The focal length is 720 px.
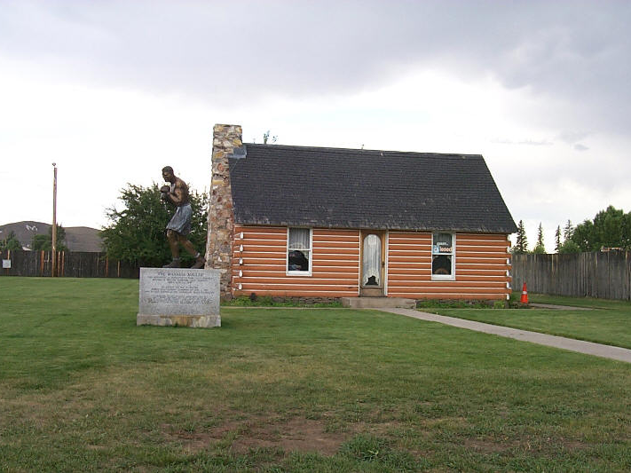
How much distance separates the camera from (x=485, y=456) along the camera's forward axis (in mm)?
5475

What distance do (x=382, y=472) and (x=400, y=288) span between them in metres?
19.2

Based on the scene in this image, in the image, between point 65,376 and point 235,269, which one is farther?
point 235,269

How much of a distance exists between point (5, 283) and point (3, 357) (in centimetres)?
2670

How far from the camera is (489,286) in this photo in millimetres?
24714

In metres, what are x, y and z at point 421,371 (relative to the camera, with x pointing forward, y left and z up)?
(9.23, -1.36, -1.73)

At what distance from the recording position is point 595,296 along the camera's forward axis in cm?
2929

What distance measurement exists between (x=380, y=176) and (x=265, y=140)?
1319 inches

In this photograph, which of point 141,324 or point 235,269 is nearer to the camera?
point 141,324

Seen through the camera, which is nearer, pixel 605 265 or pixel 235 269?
pixel 235 269

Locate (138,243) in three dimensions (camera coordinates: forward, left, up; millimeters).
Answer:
(50258, 12437, -497)

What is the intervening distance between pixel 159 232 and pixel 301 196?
28368 millimetres

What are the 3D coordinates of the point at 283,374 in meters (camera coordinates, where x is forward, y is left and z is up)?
(8.97, 0.40, -1.72)

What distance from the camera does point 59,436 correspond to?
5844 mm

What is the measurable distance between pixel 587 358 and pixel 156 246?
140 ft

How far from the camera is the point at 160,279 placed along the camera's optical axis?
49.9 feet

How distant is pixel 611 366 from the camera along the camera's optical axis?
9.92 m

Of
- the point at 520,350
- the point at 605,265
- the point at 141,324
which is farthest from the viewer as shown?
the point at 605,265

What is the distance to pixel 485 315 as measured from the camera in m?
19.7

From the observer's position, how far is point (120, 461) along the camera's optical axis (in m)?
5.26

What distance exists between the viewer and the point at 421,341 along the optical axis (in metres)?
12.8

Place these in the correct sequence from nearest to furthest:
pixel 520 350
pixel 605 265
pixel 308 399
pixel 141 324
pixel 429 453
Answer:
pixel 429 453 < pixel 308 399 < pixel 520 350 < pixel 141 324 < pixel 605 265

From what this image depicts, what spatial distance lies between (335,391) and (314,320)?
30.3ft
